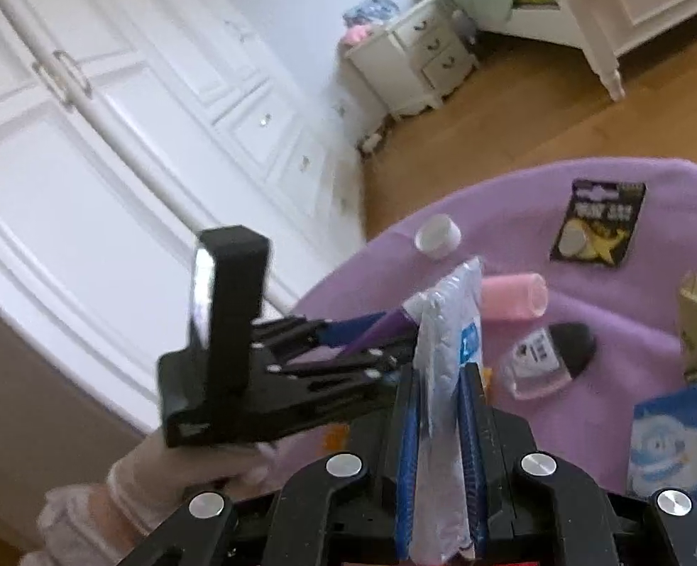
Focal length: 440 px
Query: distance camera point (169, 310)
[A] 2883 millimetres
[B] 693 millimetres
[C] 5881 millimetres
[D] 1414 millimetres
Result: [B] 693 millimetres
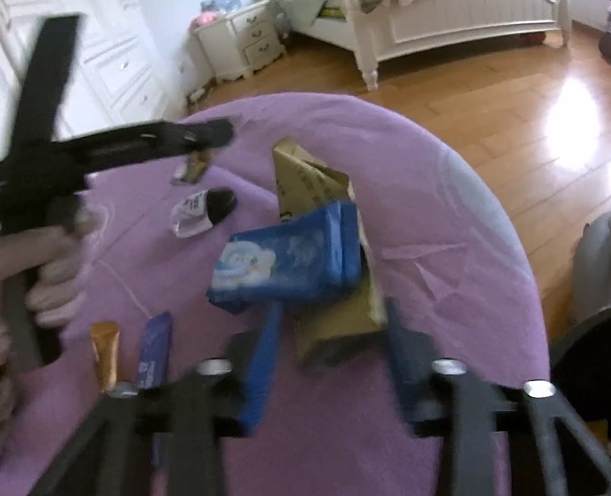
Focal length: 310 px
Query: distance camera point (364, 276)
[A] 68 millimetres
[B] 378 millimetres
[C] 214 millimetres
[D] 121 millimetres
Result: [D] 121 millimetres
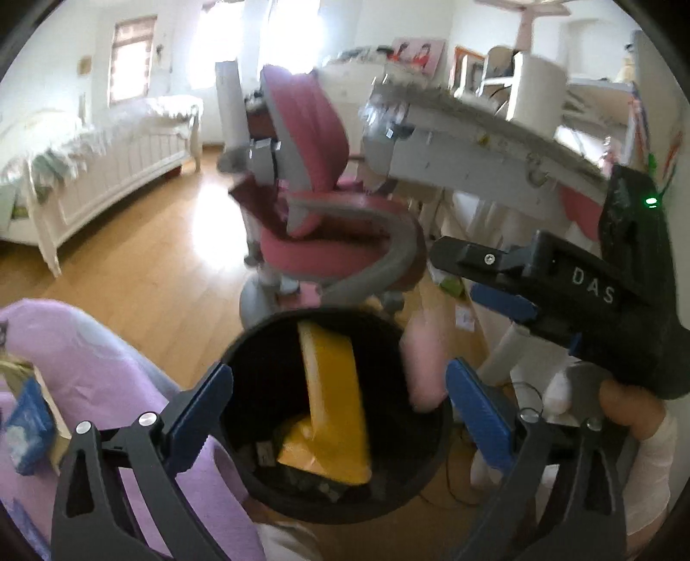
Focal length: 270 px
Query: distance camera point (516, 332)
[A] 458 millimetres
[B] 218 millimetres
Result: [A] 458 millimetres
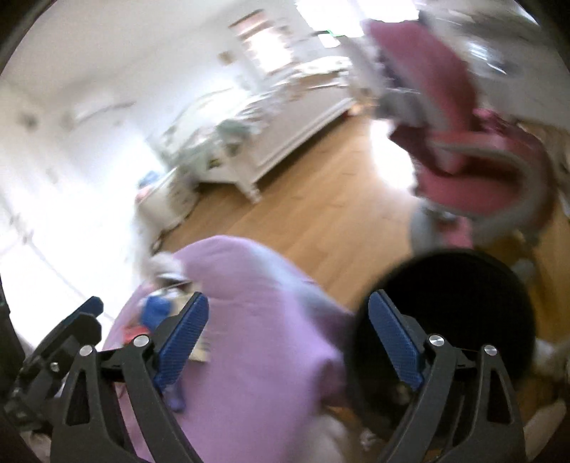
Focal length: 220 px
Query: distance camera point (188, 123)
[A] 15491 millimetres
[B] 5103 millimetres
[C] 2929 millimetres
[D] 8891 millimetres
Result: [C] 2929 millimetres
